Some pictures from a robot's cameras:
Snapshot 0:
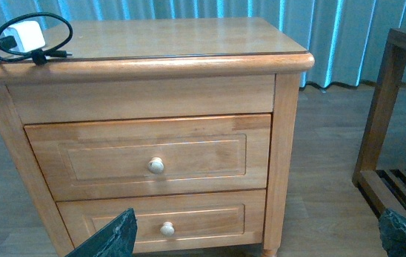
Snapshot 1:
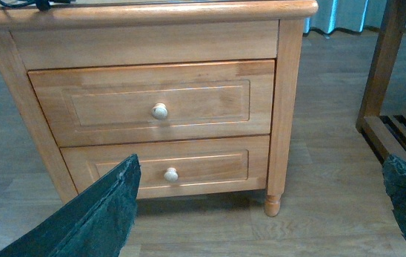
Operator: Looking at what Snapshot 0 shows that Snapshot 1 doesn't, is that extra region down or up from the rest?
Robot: up
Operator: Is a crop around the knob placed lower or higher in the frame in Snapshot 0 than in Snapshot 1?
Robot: lower
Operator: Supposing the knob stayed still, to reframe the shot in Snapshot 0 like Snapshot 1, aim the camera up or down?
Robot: down
